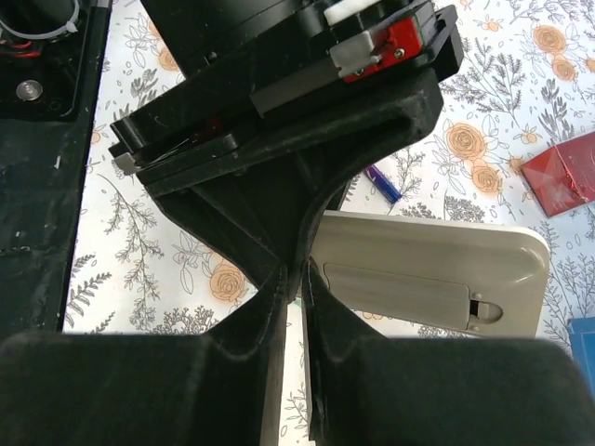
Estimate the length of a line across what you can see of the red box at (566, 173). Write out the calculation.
True span ≈ 5.3 cm
Endpoints: (556, 145), (578, 205)
Apparent span = sqrt((578 - 556)^2 + (205 - 145)^2) = 64 px
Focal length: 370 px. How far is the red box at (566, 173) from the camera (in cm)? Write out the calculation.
Depth = focal length * true span / apparent span = 370 * 5.3 / 64 = 30.6 cm
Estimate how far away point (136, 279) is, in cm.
27.1
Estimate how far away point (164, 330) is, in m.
0.26
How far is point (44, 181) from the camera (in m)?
0.29
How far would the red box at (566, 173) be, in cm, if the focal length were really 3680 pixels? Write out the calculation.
Depth = focal length * true span / apparent span = 3680 * 5.3 / 64 = 304.8 cm
